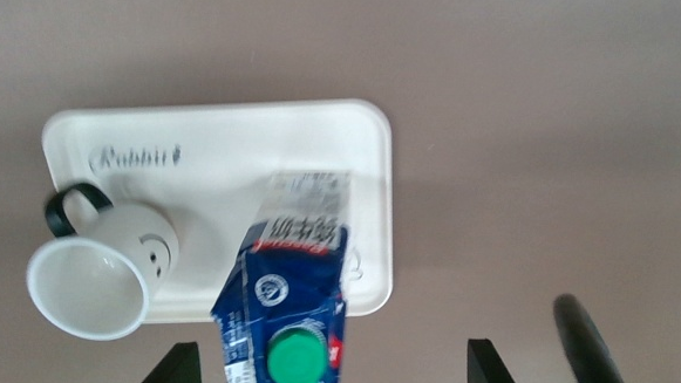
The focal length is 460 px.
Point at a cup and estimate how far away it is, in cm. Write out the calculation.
Location: (96, 277)
Opposite edges: (72, 334), (122, 204)
Span in the image = sqrt((122 - 72)^2 + (334 - 204)^2) = 139 px
Physical span ≈ 11.4 cm
Distance = focal length * physical span / span in the image = 460 * 11.4 / 139 = 37.7 cm
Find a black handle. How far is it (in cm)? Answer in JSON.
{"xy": [58, 220], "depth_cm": 37.1}
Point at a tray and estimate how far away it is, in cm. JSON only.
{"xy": [201, 163], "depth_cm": 41.6}
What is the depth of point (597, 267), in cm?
46.5
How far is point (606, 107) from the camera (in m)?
0.403
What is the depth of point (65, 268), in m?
0.373
